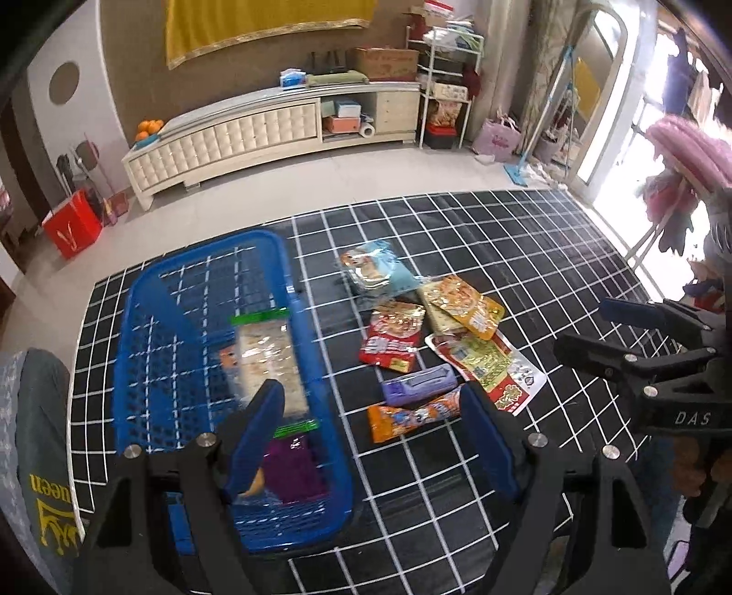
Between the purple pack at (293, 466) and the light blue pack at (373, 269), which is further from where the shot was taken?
the light blue pack
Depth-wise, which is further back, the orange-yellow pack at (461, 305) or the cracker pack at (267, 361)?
the orange-yellow pack
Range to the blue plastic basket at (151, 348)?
26.8 cm
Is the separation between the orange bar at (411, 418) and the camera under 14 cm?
no
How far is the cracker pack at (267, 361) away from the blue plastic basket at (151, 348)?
16.9 cm
